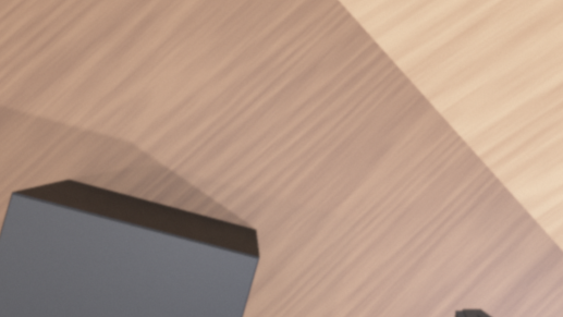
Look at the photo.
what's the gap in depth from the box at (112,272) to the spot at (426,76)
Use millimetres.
About 72 millimetres further away.
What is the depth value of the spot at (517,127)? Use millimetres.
I'd say 278 millimetres.
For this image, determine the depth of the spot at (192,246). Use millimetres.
203 millimetres.
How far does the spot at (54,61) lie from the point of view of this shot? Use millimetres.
It's about 259 millimetres away.
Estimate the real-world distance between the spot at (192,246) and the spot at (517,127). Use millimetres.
I'd say 188 millimetres.
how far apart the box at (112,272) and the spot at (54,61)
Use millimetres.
Straight line: 119 millimetres.
